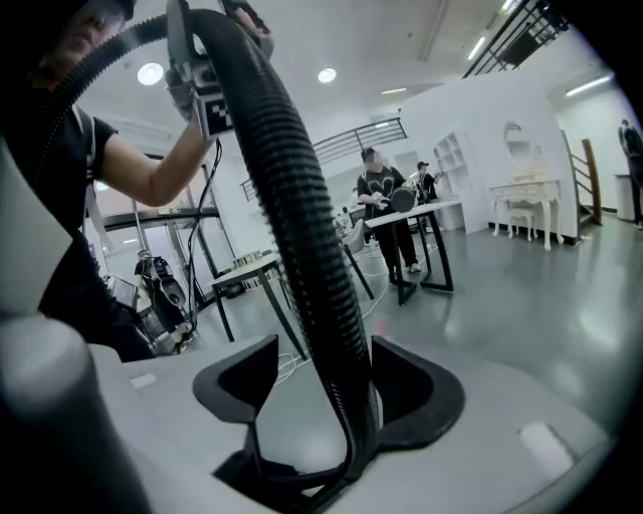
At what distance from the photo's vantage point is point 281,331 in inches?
55.85

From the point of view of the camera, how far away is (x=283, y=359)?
1015mm

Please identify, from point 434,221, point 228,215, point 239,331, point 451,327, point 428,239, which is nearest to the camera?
point 451,327

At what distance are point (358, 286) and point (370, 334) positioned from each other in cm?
84.8

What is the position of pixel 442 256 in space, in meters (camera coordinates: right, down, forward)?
(0.977, -0.038, 1.038)

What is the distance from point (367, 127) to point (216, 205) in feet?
18.32

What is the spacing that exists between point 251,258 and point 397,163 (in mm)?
4967

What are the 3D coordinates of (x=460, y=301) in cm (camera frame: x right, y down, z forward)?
(108.4, 31.6, 91.9)

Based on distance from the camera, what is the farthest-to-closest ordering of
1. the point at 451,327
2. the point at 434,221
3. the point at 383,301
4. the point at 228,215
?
1. the point at 228,215
2. the point at 383,301
3. the point at 434,221
4. the point at 451,327

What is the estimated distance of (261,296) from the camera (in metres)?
2.77

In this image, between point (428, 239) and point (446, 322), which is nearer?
point (446, 322)

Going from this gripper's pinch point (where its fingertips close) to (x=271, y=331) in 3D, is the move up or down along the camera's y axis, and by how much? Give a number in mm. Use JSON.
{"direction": "down", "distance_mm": 693}

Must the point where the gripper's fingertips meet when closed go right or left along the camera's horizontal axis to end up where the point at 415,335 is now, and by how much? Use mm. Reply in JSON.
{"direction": "right", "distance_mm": 622}

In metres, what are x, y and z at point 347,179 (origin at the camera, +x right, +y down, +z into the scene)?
(0.820, -2.636, 4.493)

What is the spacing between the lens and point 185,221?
326.0 centimetres

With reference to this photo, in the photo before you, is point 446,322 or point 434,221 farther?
point 434,221

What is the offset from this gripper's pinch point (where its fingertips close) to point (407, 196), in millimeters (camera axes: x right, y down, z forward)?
(654, -543, 899)

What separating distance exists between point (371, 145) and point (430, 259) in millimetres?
4295

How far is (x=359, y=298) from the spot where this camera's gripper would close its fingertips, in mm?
1533

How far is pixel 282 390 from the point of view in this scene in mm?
755

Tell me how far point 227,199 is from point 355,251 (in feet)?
17.49

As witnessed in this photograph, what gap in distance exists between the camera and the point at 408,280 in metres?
1.53

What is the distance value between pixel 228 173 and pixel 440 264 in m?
6.69

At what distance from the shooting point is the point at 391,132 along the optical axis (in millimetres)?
3767

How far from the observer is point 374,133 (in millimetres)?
3887

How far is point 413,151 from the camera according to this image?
3628 millimetres

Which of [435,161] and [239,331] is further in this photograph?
[435,161]
